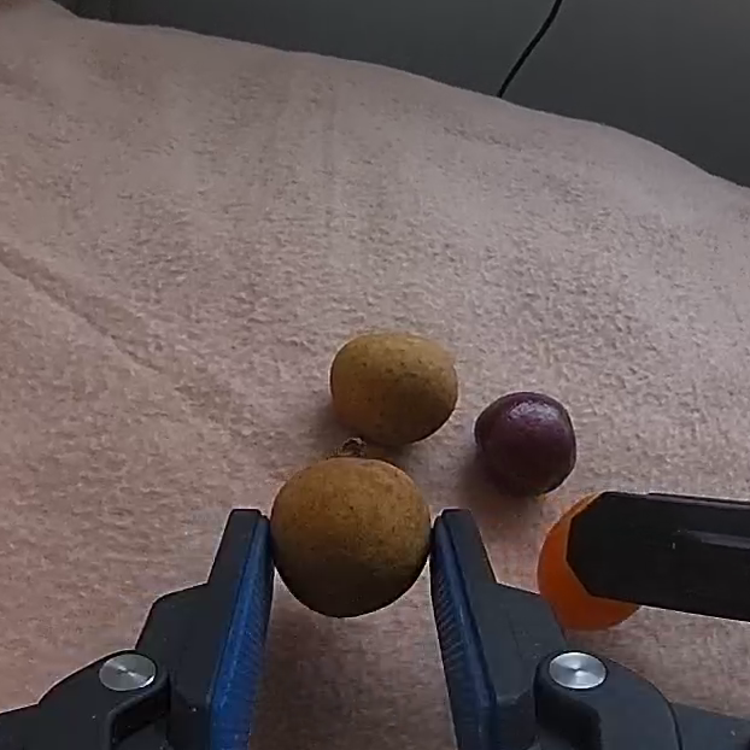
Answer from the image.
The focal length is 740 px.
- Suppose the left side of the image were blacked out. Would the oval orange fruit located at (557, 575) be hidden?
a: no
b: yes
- a
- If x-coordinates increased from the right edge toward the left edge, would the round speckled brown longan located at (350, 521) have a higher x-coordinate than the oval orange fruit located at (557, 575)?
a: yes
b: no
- a
